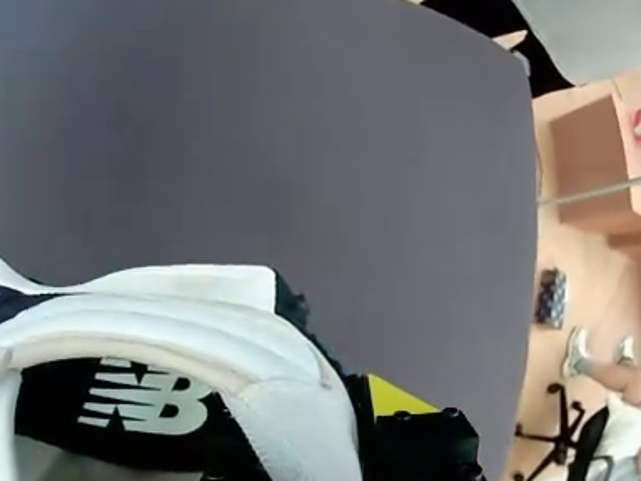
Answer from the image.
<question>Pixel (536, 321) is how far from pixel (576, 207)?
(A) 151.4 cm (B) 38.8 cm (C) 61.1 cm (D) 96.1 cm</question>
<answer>(C) 61.1 cm</answer>
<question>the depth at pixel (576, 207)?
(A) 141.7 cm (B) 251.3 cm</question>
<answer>(A) 141.7 cm</answer>
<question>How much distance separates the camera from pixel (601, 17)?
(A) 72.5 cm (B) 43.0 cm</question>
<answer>(B) 43.0 cm</answer>
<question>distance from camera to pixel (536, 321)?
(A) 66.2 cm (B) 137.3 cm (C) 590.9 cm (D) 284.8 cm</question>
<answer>(B) 137.3 cm</answer>
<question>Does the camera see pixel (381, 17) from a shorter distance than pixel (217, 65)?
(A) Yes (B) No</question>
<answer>(B) No</answer>
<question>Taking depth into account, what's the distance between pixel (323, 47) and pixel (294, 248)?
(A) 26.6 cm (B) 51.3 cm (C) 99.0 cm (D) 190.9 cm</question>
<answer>(A) 26.6 cm</answer>
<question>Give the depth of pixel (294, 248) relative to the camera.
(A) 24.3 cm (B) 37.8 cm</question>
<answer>(B) 37.8 cm</answer>
